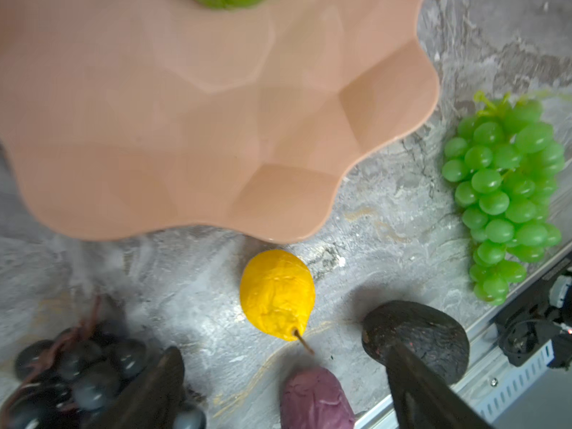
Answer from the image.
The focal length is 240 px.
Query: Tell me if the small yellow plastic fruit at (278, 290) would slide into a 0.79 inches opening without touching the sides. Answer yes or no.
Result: No
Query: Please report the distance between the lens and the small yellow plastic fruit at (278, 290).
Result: ~5.7 inches
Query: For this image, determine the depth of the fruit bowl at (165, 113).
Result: ~5.7 inches
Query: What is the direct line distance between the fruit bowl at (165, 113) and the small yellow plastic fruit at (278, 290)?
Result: ~4.7 inches
